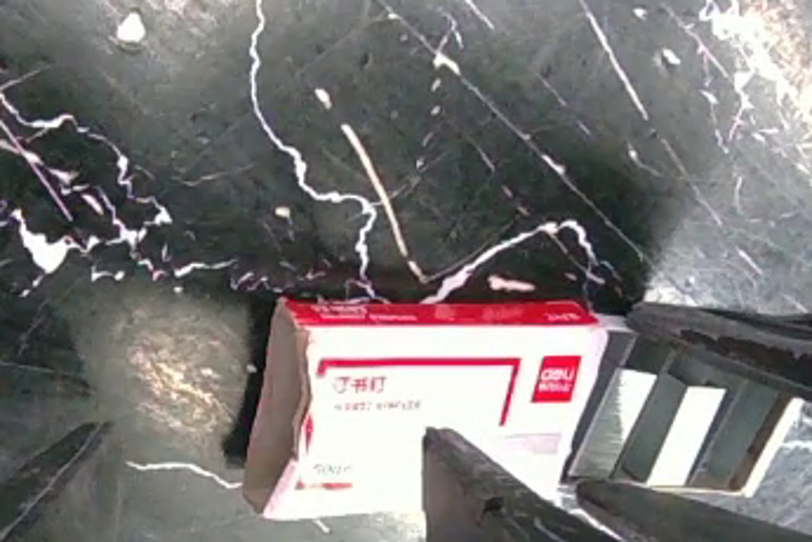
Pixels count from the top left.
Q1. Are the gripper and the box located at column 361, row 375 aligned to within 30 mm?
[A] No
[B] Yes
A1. [B]

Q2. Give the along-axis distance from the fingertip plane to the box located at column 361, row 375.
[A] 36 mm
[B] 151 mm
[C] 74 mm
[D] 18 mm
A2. [D]

